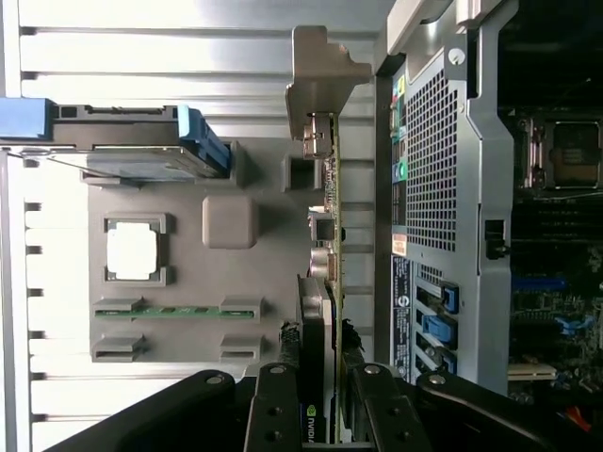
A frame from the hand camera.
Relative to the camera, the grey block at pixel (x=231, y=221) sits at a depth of 20.3 cm.
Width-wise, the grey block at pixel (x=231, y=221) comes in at 3.0 cm.
